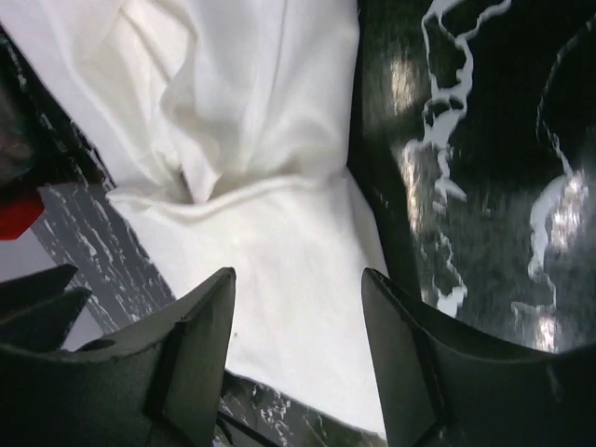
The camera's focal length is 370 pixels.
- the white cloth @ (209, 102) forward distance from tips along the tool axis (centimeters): 8
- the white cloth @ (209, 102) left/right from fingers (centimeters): left: 4
